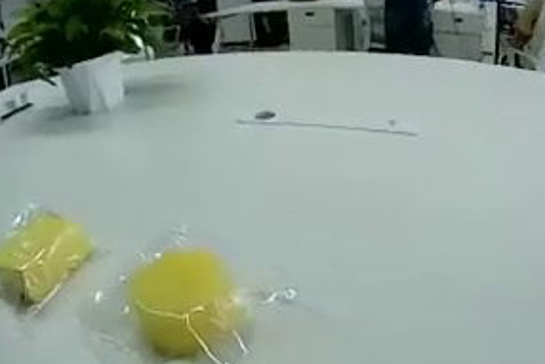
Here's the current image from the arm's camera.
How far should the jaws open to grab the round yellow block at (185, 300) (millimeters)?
72

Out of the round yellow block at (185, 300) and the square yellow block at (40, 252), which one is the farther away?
square yellow block

